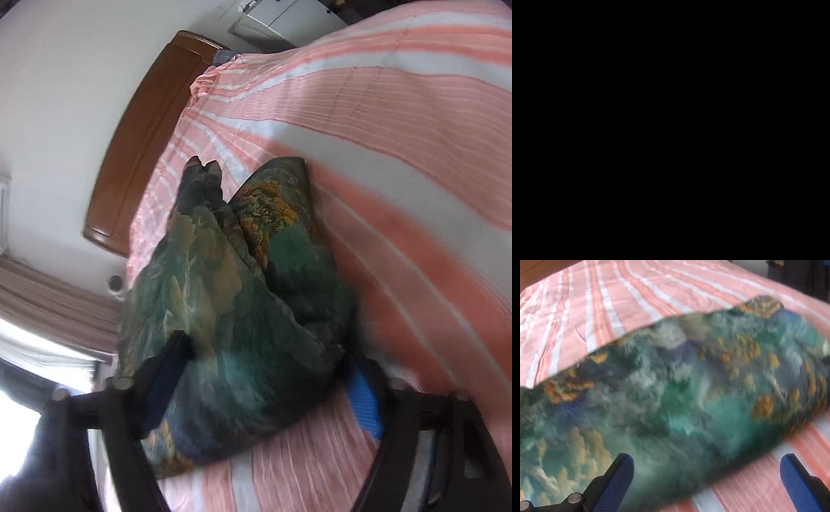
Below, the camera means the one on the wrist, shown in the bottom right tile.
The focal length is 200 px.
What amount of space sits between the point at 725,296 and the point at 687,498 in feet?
1.914

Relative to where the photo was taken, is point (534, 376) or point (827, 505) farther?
point (534, 376)

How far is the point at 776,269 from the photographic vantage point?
4.947ft

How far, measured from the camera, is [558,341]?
0.551 m

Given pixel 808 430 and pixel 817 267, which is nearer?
pixel 808 430

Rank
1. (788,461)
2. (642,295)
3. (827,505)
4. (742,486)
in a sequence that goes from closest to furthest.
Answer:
(827,505) < (788,461) < (742,486) < (642,295)

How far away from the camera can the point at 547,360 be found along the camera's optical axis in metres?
0.480

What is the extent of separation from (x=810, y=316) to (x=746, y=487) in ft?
1.556

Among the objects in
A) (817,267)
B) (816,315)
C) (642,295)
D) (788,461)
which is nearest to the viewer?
(788,461)

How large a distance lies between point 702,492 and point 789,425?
12.4cm

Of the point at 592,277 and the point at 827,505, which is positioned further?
the point at 592,277

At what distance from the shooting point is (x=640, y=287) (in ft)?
2.588

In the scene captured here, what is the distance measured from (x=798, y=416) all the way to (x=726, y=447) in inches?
3.91

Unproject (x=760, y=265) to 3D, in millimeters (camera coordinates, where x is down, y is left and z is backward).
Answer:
(-1101, -712, -1466)

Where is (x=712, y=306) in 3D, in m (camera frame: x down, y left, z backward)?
(-0.228, -0.101, -0.540)

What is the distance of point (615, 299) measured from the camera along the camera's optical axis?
723 mm

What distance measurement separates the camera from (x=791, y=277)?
4.240 ft

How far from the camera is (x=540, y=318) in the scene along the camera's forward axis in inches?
31.28

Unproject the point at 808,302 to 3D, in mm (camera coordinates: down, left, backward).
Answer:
(-275, -405, -497)

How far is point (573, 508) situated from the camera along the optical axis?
2.44 inches

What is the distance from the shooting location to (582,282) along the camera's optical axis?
3.367 feet

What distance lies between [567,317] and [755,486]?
82.8 centimetres

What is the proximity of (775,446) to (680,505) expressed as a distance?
12.3 centimetres
